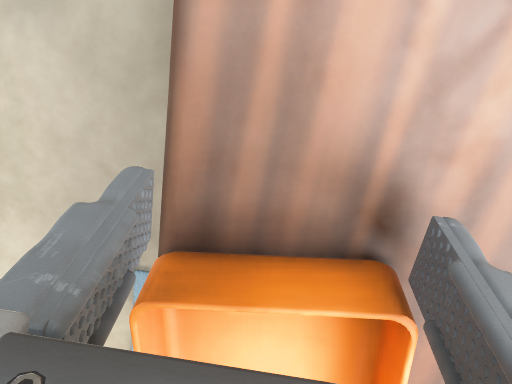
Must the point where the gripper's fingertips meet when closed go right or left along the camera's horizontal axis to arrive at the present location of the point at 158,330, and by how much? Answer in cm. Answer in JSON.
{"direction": "left", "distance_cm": 5.1}

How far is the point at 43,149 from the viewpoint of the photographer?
975mm

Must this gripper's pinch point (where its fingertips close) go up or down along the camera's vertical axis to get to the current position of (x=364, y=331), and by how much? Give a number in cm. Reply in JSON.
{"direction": "down", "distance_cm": 4.8}

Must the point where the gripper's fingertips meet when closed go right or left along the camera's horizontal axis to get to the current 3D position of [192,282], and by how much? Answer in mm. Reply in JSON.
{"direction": "left", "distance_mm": 34}

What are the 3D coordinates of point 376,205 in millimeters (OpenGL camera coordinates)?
(46, -5, -164)

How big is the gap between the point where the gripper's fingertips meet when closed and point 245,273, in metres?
0.03

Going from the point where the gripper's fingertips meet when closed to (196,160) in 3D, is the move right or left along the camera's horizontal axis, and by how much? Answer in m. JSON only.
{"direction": "left", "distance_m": 0.033}

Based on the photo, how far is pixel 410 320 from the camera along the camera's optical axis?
0.14m

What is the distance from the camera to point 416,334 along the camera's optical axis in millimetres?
146

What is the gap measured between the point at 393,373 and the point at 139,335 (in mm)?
96

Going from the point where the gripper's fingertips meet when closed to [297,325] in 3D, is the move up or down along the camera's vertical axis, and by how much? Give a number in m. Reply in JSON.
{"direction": "down", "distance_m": 0.046}

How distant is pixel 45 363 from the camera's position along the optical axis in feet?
0.20

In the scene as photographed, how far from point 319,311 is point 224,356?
0.07 meters

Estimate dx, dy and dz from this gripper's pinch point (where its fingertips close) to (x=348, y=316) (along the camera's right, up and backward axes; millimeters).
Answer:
(20, -29, 9)

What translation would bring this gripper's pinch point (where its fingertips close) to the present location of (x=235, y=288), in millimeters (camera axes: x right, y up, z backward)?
(-18, -22, -1)

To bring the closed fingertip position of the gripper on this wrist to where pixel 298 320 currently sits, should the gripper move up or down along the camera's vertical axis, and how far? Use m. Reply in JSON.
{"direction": "down", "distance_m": 0.043}

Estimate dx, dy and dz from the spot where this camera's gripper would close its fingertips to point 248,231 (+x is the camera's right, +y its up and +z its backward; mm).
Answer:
(-14, -4, -20)

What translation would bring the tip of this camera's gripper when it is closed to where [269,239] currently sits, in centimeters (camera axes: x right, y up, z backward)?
(-0.5, -0.7, -2.1)

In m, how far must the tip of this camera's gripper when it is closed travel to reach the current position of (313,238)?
0.02

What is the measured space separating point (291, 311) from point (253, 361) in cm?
6.8
